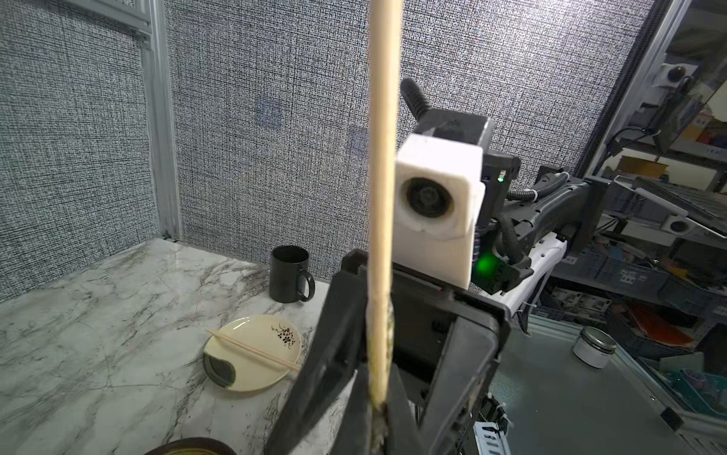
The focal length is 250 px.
Input: Hey, which is nearer the camera, the surface at (268, 232) or the surface at (466, 309)?
Output: The surface at (466, 309).
Input: Less than 75 centimetres between the lens and the surface at (286, 269)? Answer yes or no.
Output: Yes.
Input: Distance of the surface at (129, 177) relative to the surface at (286, 269)?
Output: 45.0 centimetres.
Input: I'd like the distance from the camera to the surface at (129, 177).
Output: 60.0 centimetres.
